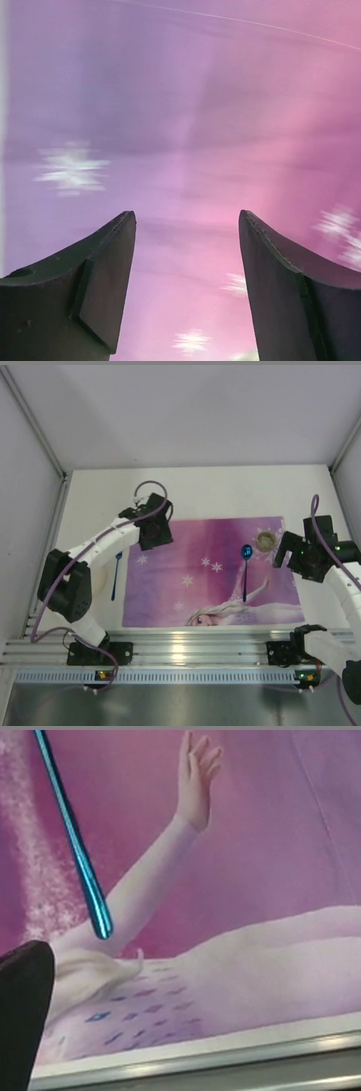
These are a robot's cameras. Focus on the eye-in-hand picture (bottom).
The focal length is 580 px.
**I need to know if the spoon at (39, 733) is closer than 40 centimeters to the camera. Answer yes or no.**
yes

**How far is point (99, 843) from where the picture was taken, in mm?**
294 millimeters

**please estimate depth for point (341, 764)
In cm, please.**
24.1 centimeters

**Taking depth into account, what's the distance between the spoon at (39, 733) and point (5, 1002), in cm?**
18.4 centimeters

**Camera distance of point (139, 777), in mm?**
270 millimeters

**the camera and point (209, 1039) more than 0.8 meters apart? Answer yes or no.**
no

